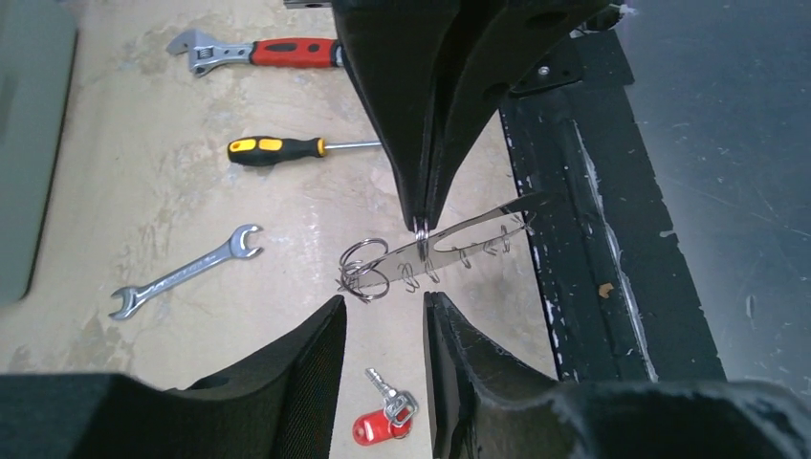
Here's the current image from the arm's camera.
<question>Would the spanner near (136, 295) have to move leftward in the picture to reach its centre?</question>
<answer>No</answer>
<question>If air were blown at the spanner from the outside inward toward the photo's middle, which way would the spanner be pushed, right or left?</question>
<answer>Right</answer>
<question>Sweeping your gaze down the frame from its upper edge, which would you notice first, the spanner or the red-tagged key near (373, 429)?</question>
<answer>The spanner</answer>
